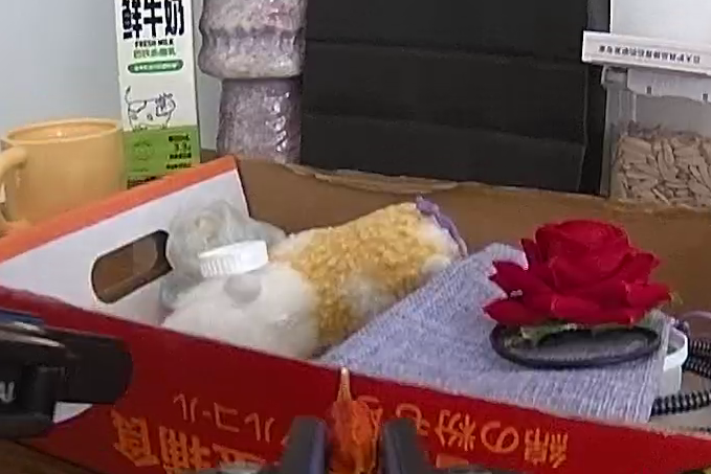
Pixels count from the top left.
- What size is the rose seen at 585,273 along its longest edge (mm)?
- Maybe 54 mm.
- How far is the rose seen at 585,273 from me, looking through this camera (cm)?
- Estimated at 24.0 cm.
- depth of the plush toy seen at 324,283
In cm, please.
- About 32.9 cm.
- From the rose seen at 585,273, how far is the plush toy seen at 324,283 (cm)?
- About 12.4 cm, straight-line.
